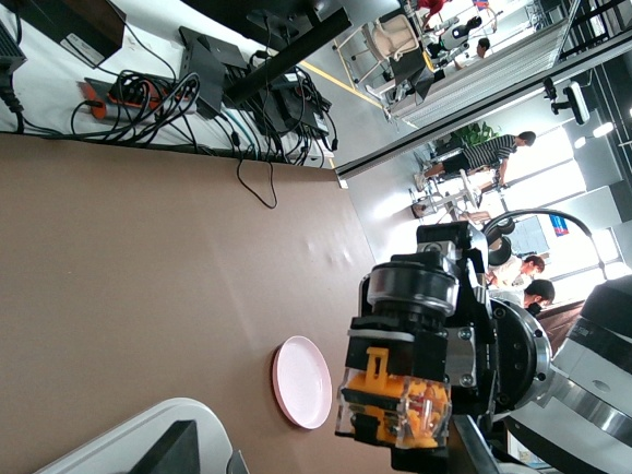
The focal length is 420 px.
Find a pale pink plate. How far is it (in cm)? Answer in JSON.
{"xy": [299, 374], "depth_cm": 86.6}
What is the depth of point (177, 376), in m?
0.612
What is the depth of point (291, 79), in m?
1.159
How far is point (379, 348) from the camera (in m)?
0.167
